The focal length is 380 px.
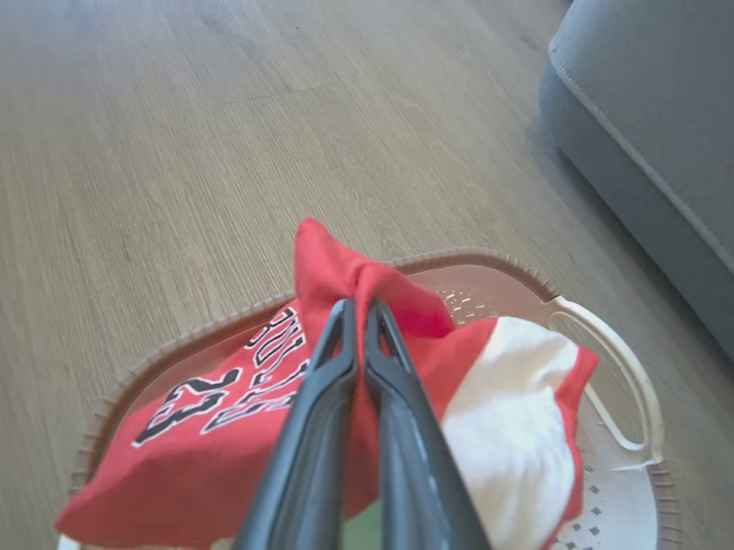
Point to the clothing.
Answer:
(192, 457)

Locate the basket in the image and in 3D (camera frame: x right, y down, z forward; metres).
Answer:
(483, 260), at (0.080, -0.011, 0.257)

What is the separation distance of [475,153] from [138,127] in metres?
0.432

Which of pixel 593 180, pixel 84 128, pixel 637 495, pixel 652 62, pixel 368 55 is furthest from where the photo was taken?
pixel 368 55

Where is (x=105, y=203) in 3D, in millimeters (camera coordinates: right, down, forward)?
(-270, -74, 382)

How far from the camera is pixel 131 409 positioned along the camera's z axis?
0.178m

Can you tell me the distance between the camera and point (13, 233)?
35.1cm

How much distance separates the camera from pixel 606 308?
0.461 m

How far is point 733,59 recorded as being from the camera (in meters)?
0.305

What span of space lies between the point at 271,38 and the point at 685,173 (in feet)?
1.832

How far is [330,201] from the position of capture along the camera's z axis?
1.450 ft

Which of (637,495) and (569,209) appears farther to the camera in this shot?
(569,209)

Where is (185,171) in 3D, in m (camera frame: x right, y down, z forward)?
(-0.204, -0.117, 0.417)

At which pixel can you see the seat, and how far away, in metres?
(729,192), 0.346 metres

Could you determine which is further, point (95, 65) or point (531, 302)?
point (95, 65)

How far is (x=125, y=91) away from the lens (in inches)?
17.43

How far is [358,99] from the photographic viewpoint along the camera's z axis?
1.716 feet

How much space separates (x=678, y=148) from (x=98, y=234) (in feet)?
1.955

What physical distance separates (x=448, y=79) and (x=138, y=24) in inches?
17.92

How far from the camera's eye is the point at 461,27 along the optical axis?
663 mm
